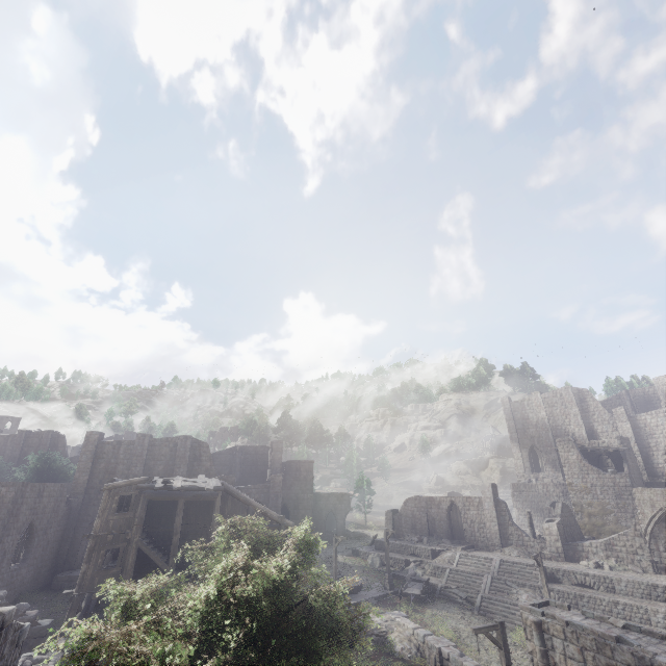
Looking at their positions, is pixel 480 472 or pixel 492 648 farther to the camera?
pixel 480 472

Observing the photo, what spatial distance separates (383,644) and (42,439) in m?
59.1

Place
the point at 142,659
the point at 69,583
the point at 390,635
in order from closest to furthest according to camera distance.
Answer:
the point at 142,659, the point at 390,635, the point at 69,583

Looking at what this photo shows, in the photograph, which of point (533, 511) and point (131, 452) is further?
point (533, 511)

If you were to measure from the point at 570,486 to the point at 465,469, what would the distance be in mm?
41081

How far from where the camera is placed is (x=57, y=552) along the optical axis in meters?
30.3

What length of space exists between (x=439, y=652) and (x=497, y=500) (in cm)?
1968

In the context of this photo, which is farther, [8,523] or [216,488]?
[8,523]

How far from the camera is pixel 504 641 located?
13.4 meters

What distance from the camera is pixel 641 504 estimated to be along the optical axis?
26719 millimetres

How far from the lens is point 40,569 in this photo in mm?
28203

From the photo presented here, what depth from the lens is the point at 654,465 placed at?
134ft

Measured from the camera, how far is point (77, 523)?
3195cm

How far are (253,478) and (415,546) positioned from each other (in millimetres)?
21675

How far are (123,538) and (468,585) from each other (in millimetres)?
27886

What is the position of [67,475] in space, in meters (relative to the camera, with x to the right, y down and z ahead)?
(-35.61, 19.02, 44.59)

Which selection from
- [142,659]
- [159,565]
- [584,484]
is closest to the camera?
[142,659]

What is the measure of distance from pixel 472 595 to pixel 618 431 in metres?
31.9

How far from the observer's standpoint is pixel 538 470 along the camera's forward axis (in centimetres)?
5094

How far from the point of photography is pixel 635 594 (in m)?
23.3

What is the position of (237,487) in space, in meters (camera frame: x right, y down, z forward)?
(-10.15, 16.47, 35.50)

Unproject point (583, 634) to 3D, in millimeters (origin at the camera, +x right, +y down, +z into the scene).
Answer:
(9641, 11605, 12828)

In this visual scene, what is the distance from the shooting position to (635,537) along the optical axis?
2662cm
